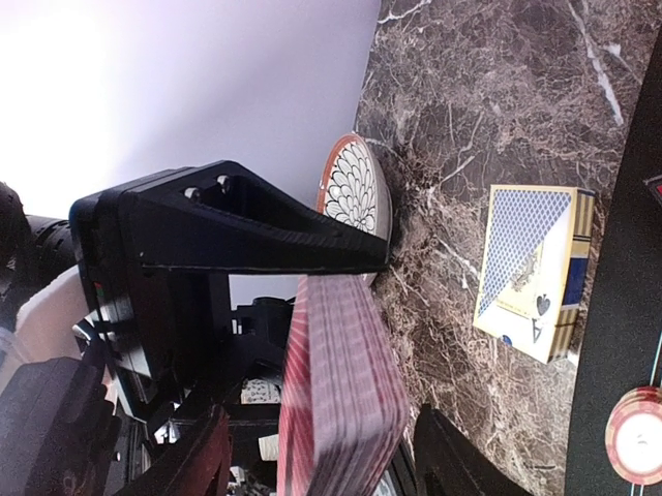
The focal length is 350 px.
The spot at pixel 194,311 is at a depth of 0.144 metres.
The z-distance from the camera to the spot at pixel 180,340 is 0.131 metres.
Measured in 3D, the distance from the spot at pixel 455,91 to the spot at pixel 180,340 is 0.266 metres.
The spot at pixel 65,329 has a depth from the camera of 0.095 metres.
